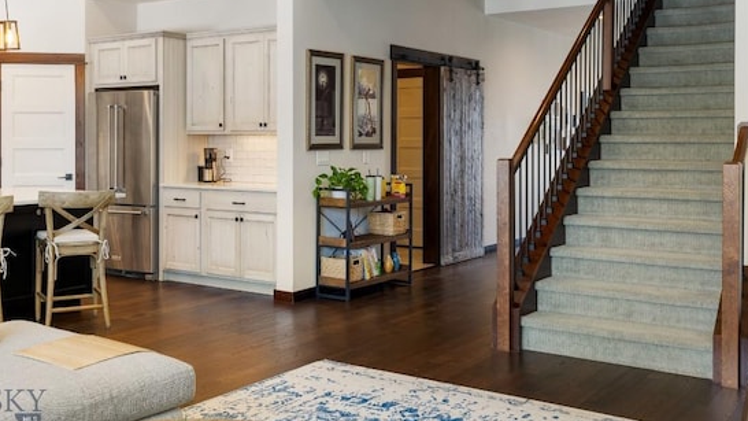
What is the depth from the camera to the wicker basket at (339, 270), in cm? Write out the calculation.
Edge pixels: (320, 268), (363, 269)
Real size across the view ≈ 36.4 cm
Apparent size = √((363 - 320)² + (269 - 268)²) = 43 px
Focal length ≈ 830 px
Distance from the camera = focal length · real size / apparent size = 830 · 36.4 / 43 = 702.6 cm
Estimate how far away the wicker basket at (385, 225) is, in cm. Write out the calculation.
Edge pixels: (368, 223), (408, 223)
Real size across the view ≈ 36.2 cm
Apparent size = 408 - 368 = 40 px
Distance from the camera = focal length · real size / apparent size = 830 · 36.2 / 40 = 751.2 cm
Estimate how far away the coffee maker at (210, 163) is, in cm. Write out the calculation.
Edge pixels: (209, 147), (209, 182)
Real size across the view ≈ 34.5 cm
Apparent size = 182 - 147 = 35 px
Distance from the camera = focal length · real size / apparent size = 830 · 34.5 / 35 = 818.1 cm
